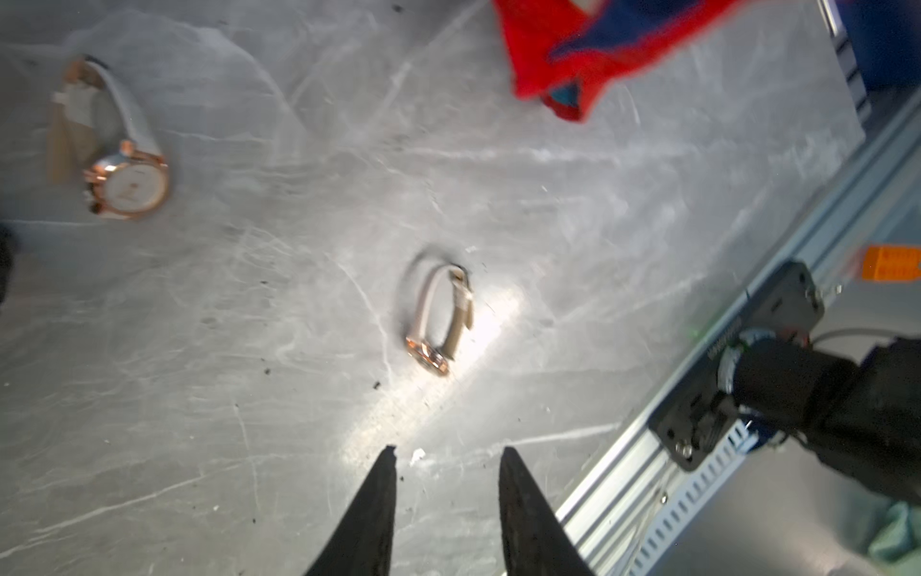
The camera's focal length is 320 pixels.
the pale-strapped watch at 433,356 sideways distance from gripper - Left 1.2 centimeters
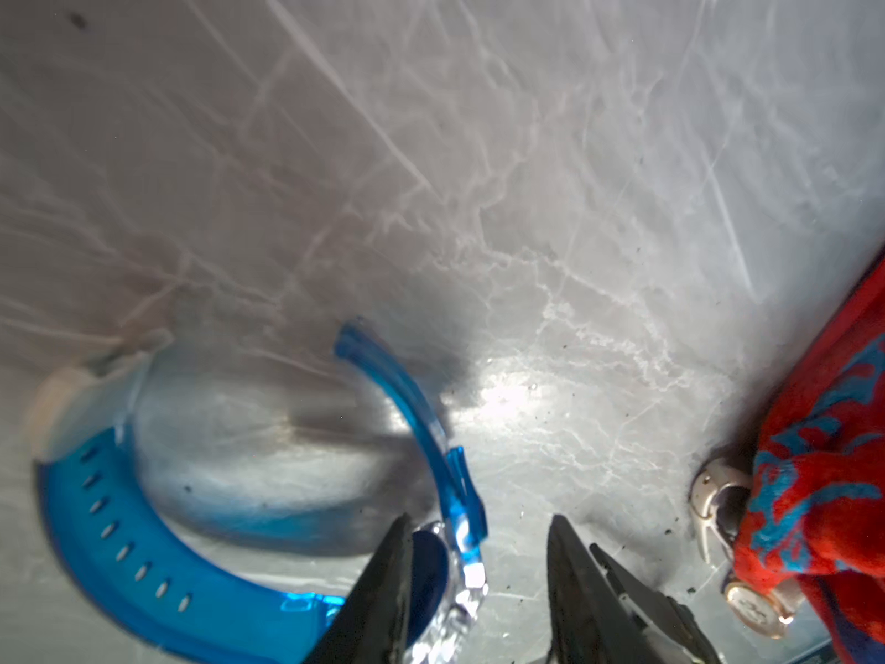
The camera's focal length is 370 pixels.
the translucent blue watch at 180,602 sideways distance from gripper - Left 7.7 centimeters
